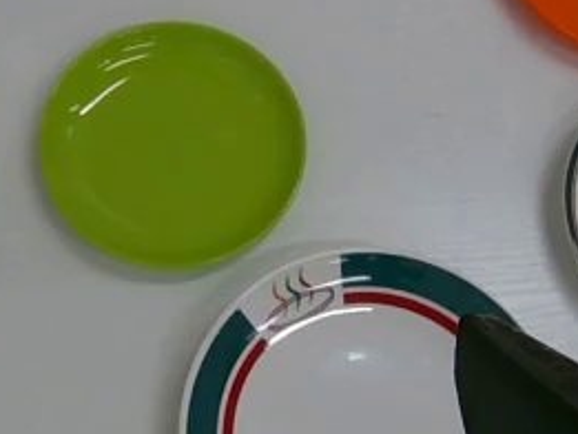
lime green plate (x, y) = (171,140)
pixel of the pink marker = pink marker not found
